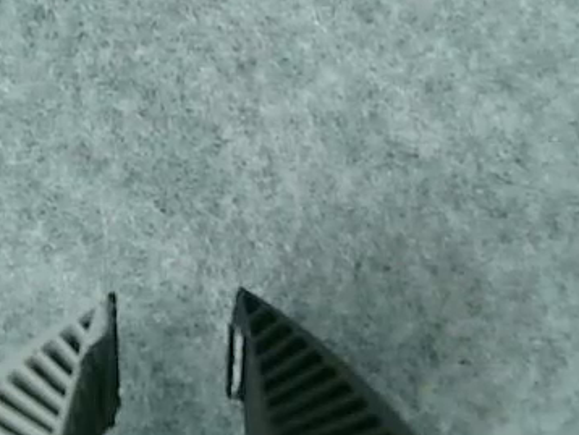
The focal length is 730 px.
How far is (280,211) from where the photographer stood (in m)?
0.162

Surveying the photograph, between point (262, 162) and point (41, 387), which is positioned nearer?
point (41, 387)

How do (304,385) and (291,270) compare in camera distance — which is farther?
(291,270)

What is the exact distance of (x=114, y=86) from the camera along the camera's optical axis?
155mm

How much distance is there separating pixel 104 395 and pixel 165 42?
78 mm

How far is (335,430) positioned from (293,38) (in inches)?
3.69

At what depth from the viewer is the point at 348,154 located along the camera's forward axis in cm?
16.6

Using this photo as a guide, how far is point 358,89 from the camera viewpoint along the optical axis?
16.8 cm

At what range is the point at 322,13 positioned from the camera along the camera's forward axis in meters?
0.167

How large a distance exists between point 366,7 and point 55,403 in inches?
4.45

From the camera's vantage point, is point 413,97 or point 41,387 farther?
point 413,97

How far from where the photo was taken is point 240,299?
134 millimetres

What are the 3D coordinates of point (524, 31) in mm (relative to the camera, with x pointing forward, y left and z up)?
(179, -53, 43)

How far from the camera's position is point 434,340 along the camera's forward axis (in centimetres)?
17.0

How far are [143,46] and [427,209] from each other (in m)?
0.073

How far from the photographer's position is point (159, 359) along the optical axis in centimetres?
15.5

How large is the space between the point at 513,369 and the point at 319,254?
0.052 m

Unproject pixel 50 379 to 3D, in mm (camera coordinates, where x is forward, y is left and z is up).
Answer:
(104, 35, -24)

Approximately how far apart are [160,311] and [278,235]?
0.031 metres

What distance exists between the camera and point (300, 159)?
163 mm

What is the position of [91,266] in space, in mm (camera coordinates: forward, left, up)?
(153, 42, -10)
